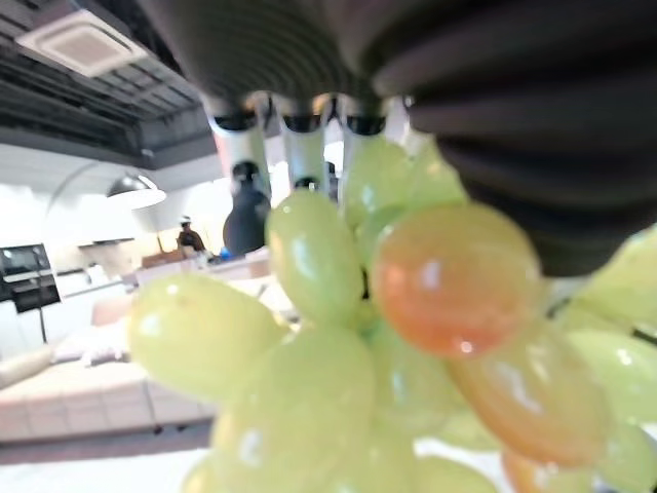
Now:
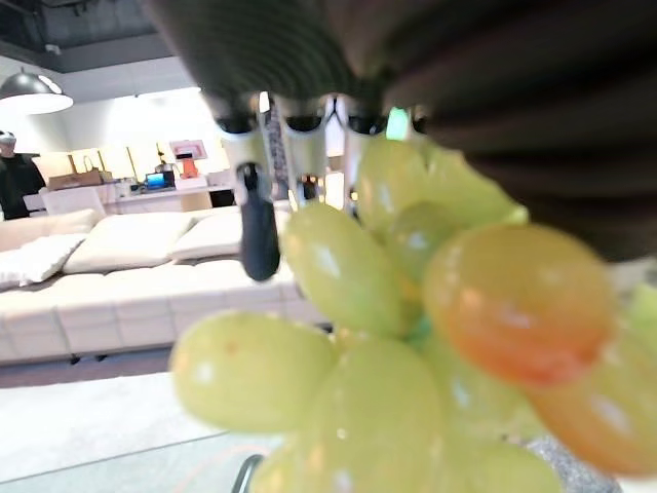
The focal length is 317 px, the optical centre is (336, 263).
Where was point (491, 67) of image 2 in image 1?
on the gripper
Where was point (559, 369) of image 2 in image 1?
on the gripper
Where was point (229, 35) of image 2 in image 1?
on the gripper
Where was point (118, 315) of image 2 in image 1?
hidden
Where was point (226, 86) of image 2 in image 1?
on the gripper
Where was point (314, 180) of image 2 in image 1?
on the gripper
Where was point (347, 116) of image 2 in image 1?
on the gripper
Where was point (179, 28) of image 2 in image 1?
on the gripper
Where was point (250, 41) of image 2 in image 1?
on the gripper
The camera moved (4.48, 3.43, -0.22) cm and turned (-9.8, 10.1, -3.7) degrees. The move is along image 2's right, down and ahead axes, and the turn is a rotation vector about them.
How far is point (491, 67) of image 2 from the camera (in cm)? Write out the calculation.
Match in image 1: it moves with the camera, so can't triangulate
Estimated depth ~ 4.8 cm
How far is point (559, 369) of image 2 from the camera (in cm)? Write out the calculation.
Match in image 1: it moves with the camera, so can't triangulate
Estimated depth ~ 4.3 cm
